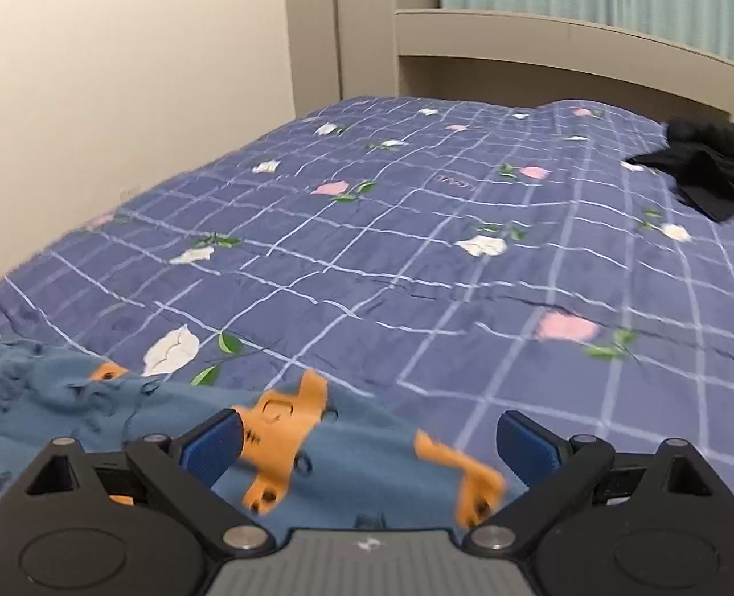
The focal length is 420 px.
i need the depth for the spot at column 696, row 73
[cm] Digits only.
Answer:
102.2
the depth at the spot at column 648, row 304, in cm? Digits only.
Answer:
30.0
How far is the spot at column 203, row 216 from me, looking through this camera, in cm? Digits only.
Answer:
50.9
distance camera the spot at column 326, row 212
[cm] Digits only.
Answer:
48.6
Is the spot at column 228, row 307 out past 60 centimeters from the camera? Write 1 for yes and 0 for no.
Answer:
0
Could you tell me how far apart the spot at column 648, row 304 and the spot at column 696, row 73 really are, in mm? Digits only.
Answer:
1464
